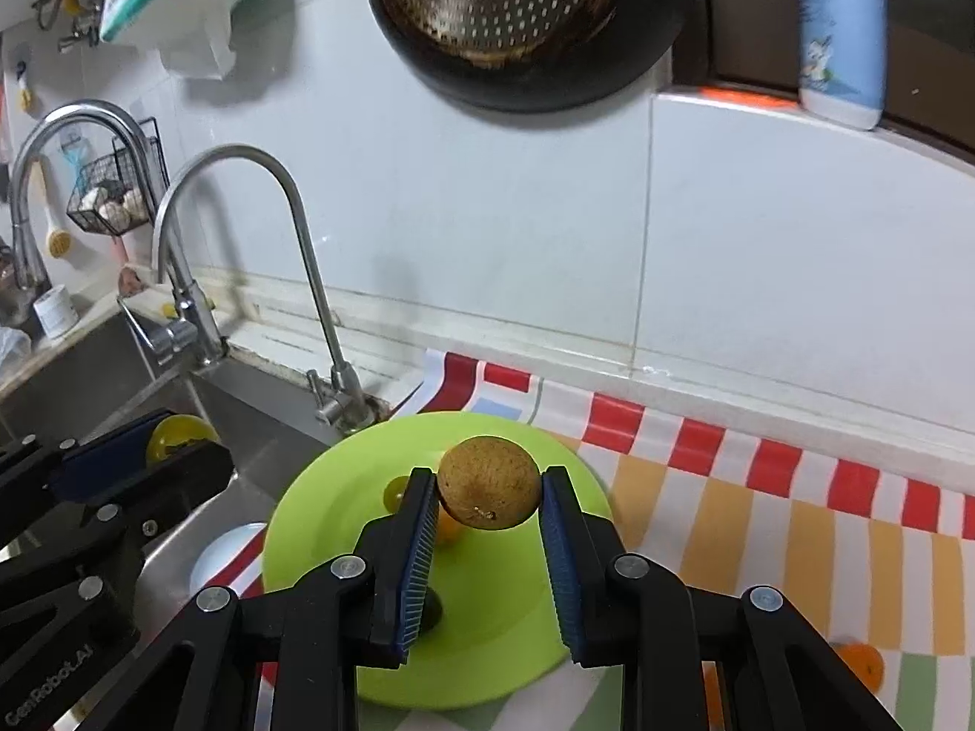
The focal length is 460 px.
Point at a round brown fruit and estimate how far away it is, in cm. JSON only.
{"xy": [489, 483], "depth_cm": 10.8}
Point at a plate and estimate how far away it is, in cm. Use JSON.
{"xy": [334, 501], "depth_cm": 29.2}
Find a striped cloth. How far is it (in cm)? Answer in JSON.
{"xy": [815, 516], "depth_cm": 25.1}
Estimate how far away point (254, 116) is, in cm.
38.3
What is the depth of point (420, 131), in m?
0.317
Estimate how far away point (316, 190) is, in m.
0.402
